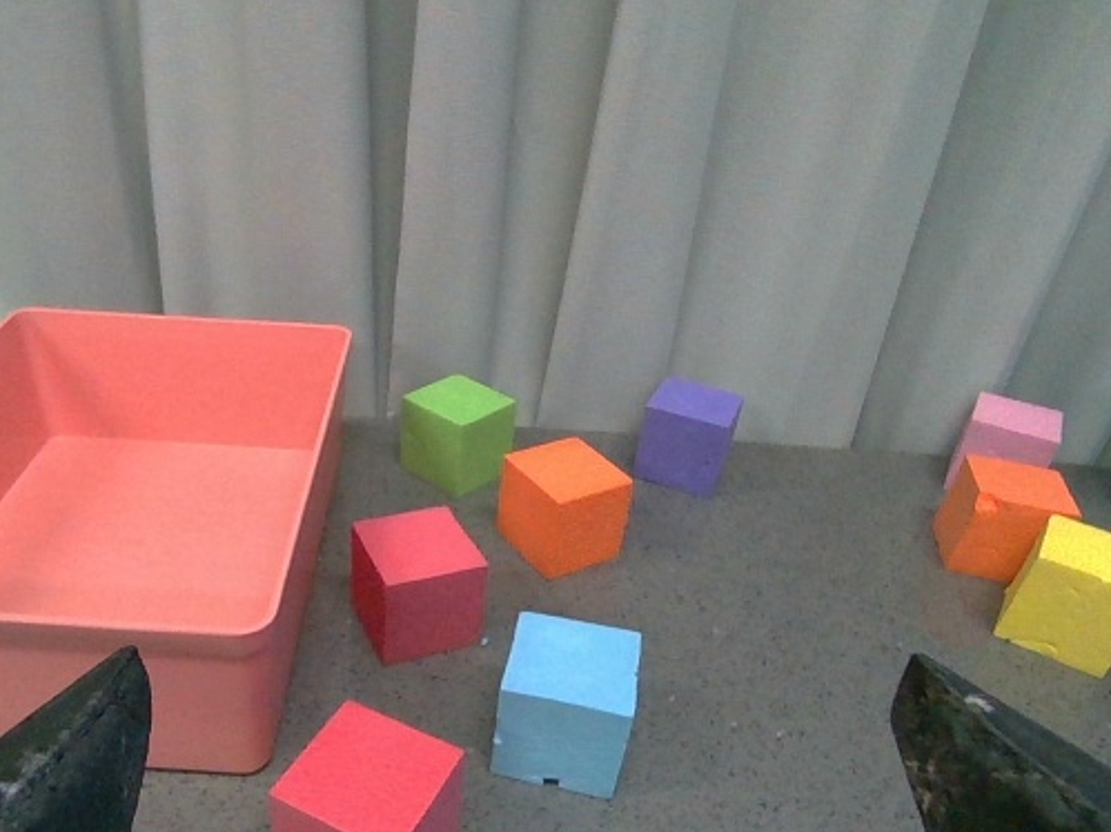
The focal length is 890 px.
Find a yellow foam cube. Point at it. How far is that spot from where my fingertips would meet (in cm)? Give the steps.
Where the fingertips would meet: pixel (522, 681), depth ≈ 10.2 cm
Yellow foam cube: pixel (1074, 606), depth ≈ 51.4 cm
Ahead = object depth − fingertip depth = 51.4 − 10.2 = 41.2 cm
Right of the fingertips ≈ 36.5 cm
Down from the fingertips ≈ 3.2 cm
Distance = √(ahead² + right² + down²) = √(41.2² + 36.5² + 3.2²) = 55.1 cm
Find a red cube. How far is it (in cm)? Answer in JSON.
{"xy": [368, 806], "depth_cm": 35.0}
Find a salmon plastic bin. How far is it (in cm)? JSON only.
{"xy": [105, 483], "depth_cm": 64.3}
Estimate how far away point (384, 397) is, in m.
0.756
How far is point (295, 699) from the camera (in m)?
0.477
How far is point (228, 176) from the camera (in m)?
0.657
